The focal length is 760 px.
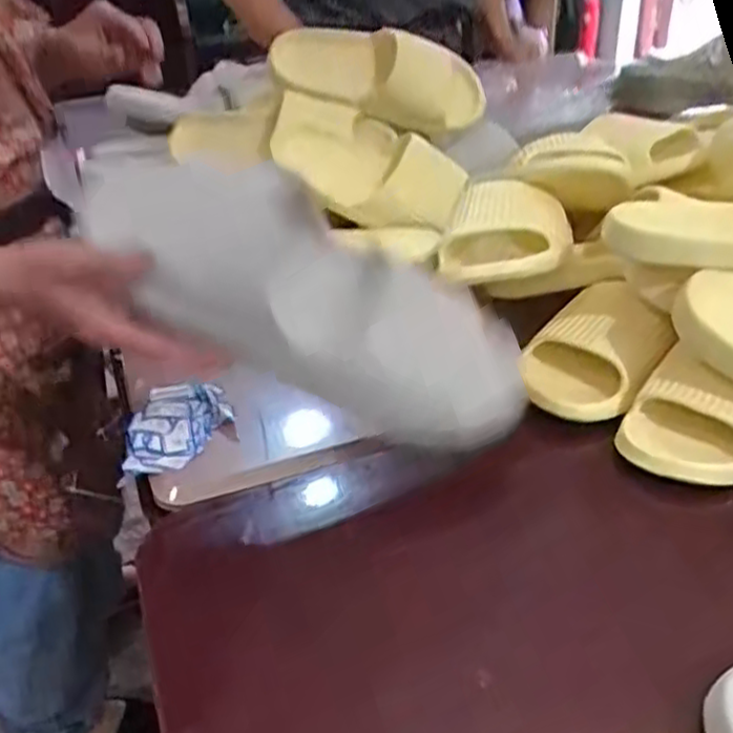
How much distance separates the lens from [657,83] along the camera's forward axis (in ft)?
4.04

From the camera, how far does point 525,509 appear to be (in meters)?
0.54

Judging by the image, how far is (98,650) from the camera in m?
1.01

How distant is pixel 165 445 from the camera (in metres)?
0.58

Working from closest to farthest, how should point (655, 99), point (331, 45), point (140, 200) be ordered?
point (331, 45) < point (140, 200) < point (655, 99)

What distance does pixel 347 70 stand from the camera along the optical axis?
0.90 m

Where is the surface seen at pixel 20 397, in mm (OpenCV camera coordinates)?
(-348, 31, 768)

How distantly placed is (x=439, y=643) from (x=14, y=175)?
580 mm

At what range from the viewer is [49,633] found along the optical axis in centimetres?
95.5

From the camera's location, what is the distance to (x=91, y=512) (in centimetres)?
86.2

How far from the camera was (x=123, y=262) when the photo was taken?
1.398 ft

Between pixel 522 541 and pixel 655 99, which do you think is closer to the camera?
pixel 522 541

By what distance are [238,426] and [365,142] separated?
0.44 m

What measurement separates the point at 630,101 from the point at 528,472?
0.93 m

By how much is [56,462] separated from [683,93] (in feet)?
3.60

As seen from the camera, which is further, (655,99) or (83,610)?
(655,99)

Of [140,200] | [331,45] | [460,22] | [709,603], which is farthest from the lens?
[460,22]

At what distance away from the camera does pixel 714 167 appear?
0.71 meters

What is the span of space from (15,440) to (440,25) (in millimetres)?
1119

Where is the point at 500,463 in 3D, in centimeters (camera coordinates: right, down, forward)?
(9.5, 6.9, 53.9)

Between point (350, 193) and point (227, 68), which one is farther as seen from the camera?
point (227, 68)

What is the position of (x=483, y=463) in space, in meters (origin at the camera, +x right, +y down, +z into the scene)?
(0.083, 0.069, 0.541)

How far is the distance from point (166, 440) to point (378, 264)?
21.2cm
